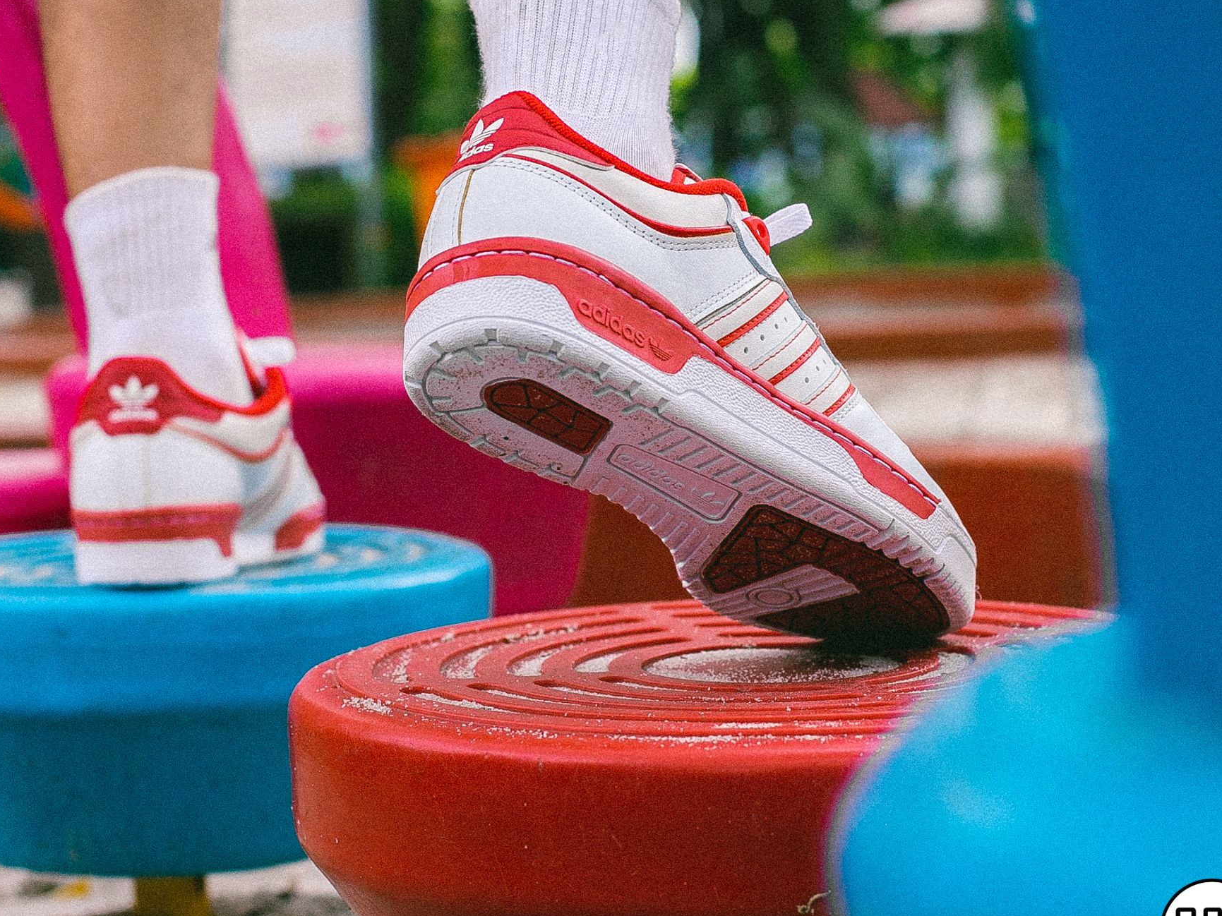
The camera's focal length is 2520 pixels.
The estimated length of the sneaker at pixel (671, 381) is 0.274 m.
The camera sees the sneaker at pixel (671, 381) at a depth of 0.990 m.
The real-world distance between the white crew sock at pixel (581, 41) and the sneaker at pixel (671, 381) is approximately 0.149 m.
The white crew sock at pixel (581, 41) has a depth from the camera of 1.030 m.
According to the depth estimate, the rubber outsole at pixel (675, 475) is 1.017 m from the camera.
